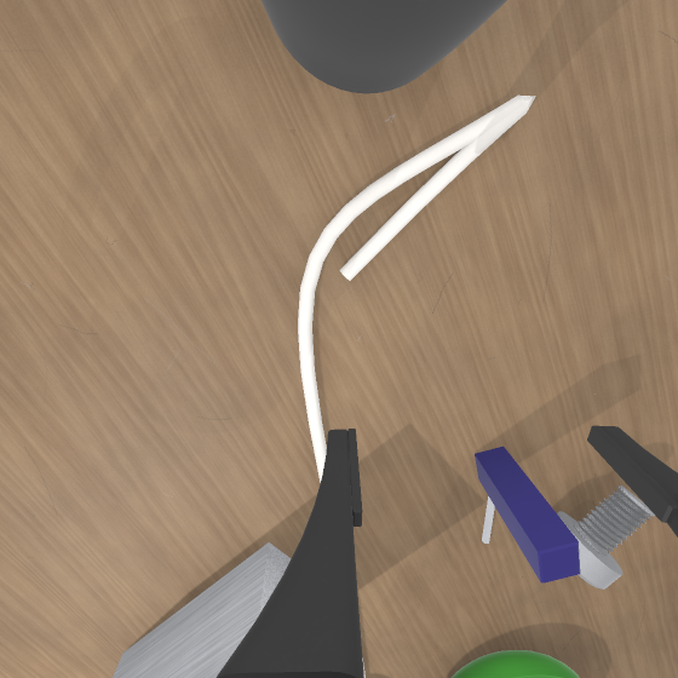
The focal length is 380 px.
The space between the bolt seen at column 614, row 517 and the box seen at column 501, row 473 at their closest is 3.6 centimetres.
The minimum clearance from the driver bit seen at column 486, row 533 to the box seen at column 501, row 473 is 0.8 centimetres.
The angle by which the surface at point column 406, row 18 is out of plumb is 1°.
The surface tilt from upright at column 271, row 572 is 1°.
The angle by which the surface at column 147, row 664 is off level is 90°.
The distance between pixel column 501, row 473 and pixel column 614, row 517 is 7.0 centimetres.
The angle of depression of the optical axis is 70°.
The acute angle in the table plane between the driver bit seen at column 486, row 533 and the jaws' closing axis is 90°.
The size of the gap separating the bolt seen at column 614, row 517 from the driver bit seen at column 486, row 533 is 2.8 centimetres.
